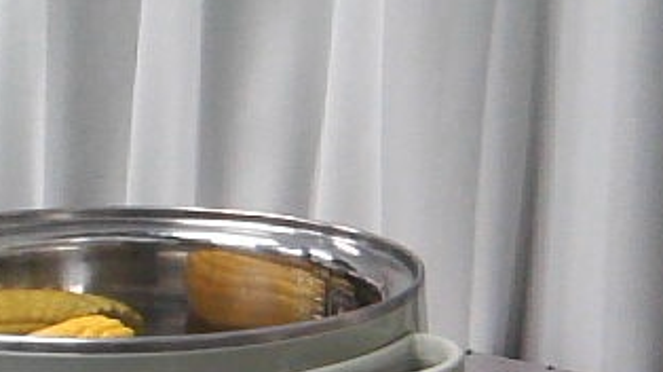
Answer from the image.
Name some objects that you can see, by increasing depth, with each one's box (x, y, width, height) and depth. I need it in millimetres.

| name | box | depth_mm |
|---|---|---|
| yellow food piece | [30, 313, 105, 25] | 489 |
| yellow food piece | [186, 249, 141, 81] | 533 |

